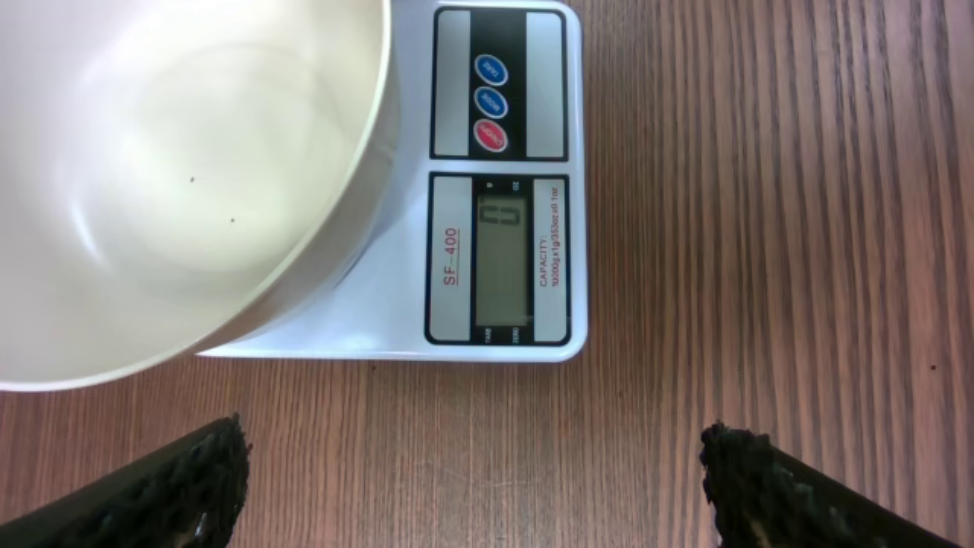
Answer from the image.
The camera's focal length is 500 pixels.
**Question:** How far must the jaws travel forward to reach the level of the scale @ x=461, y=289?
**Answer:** 0.099 m forward.

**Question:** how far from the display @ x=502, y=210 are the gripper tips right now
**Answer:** The fingertips are 0.117 m from the display @ x=502, y=210.

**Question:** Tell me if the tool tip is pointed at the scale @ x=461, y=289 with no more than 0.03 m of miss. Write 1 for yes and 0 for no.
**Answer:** 1

